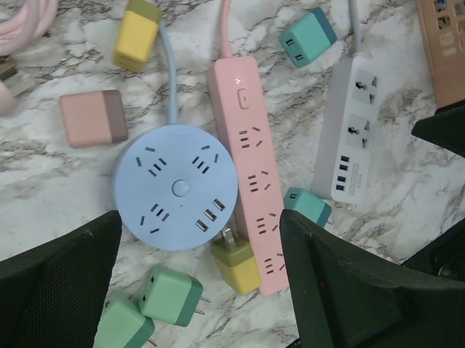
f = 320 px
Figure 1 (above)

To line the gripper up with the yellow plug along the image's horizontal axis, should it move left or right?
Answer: left
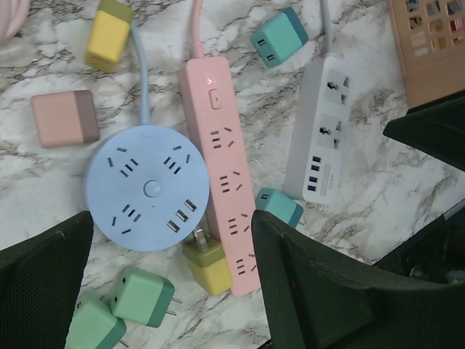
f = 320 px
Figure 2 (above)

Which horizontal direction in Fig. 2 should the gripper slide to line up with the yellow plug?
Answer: left
